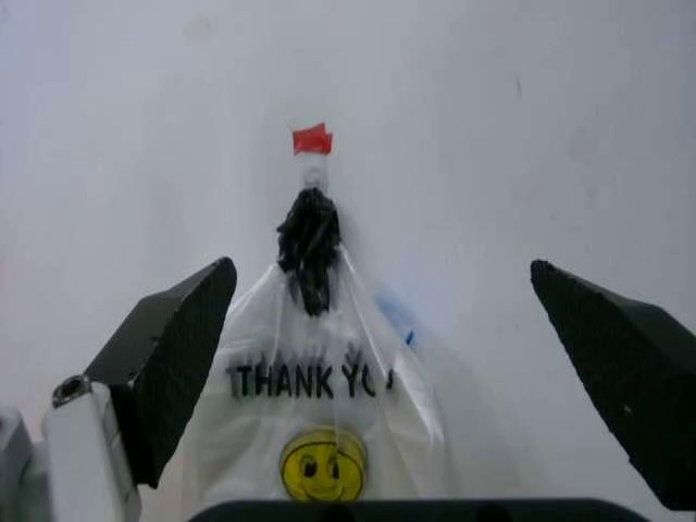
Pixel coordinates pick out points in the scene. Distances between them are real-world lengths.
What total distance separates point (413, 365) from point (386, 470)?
10.6 centimetres

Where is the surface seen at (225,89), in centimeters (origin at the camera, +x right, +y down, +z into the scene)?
(-18.6, -20.3, 54.6)

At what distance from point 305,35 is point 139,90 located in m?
0.323

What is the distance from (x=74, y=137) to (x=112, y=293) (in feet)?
0.816

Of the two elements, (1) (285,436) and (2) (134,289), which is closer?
(1) (285,436)

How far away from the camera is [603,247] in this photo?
1.207 ft

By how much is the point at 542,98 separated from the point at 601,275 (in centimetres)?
15.8

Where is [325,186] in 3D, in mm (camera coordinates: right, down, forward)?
(-26, -79, 481)

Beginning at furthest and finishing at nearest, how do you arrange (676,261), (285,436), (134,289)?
1. (134,289)
2. (285,436)
3. (676,261)

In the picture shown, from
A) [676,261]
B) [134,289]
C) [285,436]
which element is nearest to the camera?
[676,261]

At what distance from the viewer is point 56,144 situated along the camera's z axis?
0.689 meters

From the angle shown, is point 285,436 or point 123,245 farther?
point 123,245

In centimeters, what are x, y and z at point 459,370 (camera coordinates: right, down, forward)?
(13.4, 9.3, 41.4)

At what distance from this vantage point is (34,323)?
700mm

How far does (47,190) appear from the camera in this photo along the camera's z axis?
695mm

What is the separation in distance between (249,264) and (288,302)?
0.331 feet

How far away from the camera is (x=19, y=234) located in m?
0.724

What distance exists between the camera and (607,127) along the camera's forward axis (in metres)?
0.369

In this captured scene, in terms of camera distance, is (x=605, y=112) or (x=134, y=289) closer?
(x=605, y=112)

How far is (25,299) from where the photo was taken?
28.02 inches

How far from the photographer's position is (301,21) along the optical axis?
0.501 metres

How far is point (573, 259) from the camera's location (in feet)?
1.237

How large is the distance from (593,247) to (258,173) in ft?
1.403
